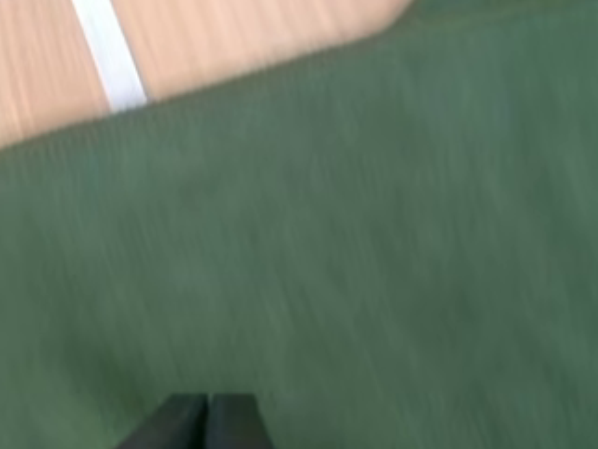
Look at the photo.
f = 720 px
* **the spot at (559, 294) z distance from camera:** 19.9 centimeters
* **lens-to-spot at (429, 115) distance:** 21.7 centimeters
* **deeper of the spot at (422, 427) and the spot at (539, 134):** the spot at (539, 134)
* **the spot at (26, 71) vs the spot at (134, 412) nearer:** the spot at (134, 412)
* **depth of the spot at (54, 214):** 20.4 centimeters
